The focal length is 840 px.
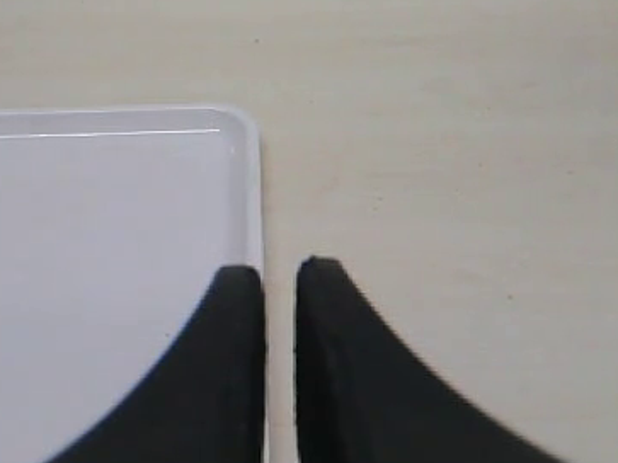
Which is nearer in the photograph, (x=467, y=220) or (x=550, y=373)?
(x=550, y=373)

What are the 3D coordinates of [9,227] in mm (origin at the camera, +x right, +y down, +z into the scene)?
(-151, -2, 417)

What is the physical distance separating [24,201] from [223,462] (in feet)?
1.285

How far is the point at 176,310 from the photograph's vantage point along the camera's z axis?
38.0 centimetres

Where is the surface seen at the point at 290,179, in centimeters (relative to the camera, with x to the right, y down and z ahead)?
(-1.0, -2.8, 45.3)

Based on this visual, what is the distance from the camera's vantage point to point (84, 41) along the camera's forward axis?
1.846 feet

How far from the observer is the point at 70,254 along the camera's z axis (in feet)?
1.326

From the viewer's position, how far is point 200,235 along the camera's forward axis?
1.365 ft

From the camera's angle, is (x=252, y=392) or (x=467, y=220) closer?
(x=252, y=392)

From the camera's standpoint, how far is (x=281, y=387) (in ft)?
1.170

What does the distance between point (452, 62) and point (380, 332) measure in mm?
480

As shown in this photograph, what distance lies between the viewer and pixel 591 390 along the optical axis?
35.6 centimetres

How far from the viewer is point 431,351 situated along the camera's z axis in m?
0.368

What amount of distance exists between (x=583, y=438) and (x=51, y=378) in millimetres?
209

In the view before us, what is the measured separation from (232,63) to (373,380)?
47.9 centimetres

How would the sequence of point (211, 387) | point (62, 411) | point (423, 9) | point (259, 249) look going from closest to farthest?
point (211, 387)
point (62, 411)
point (259, 249)
point (423, 9)

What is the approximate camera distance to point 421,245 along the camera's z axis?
416mm

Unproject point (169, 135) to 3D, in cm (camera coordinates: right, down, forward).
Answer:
(-8.1, -5.5, 48.1)

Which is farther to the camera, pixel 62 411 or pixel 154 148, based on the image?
pixel 154 148

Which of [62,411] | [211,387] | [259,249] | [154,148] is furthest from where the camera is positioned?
[154,148]

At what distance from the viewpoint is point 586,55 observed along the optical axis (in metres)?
0.561

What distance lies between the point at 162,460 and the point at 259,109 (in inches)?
17.49

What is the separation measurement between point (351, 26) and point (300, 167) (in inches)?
6.72
